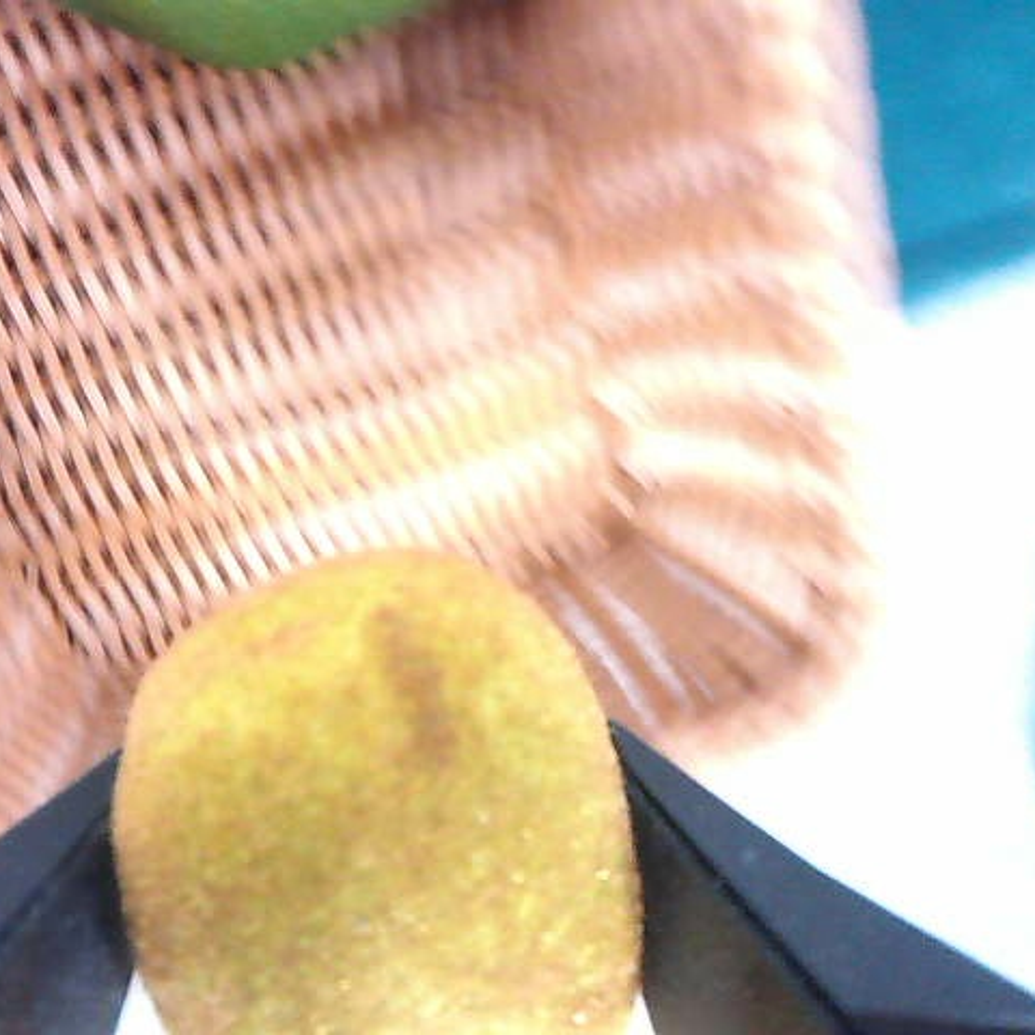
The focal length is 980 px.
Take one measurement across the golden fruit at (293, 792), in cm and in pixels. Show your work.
True size ≈ 4.8 cm
Edge pixels: (115, 792), (624, 792)
Apparent size = 624 - 115 = 509 px
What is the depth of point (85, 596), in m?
0.22
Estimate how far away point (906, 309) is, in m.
0.21
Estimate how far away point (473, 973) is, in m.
0.08
